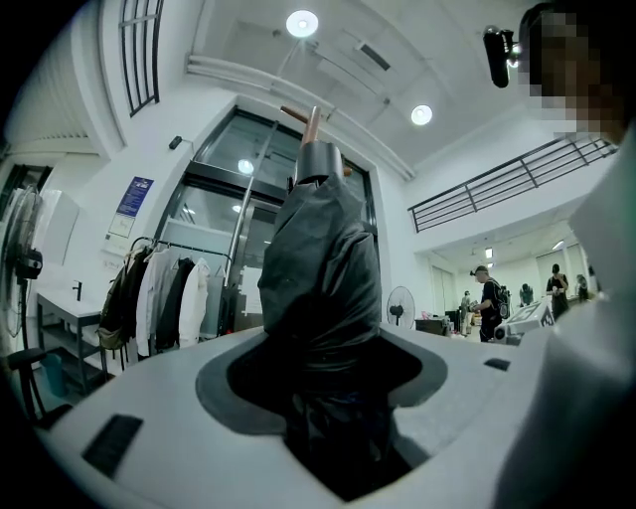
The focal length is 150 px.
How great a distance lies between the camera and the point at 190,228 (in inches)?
55.20

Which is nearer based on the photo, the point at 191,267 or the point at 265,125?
the point at 191,267

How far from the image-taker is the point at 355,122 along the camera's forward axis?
2.504 m

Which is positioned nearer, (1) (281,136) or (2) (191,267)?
(2) (191,267)

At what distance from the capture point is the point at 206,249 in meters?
1.452

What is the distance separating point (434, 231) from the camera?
303.6 cm

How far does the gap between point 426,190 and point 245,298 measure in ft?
15.161

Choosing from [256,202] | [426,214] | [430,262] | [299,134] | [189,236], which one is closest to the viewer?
[189,236]

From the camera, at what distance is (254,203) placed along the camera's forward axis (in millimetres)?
1841

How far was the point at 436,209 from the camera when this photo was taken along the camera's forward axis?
120.15 inches

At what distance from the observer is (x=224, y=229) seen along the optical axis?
161.5 centimetres

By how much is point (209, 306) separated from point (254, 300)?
50.2 centimetres

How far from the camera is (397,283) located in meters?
2.697

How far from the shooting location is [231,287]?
1.475 m

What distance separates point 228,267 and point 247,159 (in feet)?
5.675

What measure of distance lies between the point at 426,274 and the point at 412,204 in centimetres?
196.2

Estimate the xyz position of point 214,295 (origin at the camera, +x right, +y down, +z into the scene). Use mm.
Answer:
(-1115, 455, 1373)

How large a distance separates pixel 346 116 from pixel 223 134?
92.73 inches

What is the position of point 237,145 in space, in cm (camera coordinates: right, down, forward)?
(-134.9, -176.9, 197.1)

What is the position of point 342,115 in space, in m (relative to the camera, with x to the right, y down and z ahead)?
(0.468, -2.777, 2.383)

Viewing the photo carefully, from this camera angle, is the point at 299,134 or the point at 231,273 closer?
the point at 231,273

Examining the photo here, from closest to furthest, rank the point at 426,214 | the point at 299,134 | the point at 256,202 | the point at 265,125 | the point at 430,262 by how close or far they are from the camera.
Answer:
the point at 256,202 < the point at 265,125 < the point at 299,134 < the point at 426,214 < the point at 430,262

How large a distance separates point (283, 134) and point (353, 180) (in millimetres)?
1837
